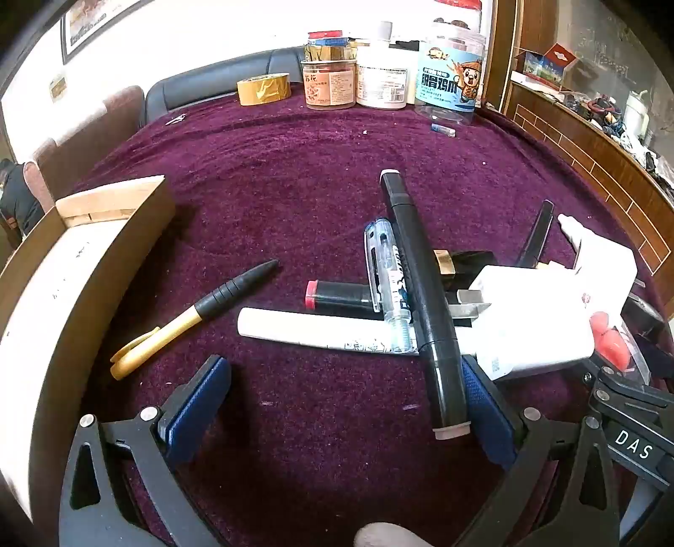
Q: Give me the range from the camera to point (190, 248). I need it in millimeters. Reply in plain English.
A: 159 mm.
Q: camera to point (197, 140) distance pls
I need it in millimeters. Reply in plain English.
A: I'd say 287 mm.
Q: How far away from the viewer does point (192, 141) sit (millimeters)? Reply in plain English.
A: 289 mm, roughly.
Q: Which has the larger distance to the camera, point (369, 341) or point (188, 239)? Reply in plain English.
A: My answer is point (188, 239).
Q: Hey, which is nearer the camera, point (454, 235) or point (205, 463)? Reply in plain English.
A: Point (205, 463).
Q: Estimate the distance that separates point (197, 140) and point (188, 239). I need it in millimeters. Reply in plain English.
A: Around 229 mm, point to point.
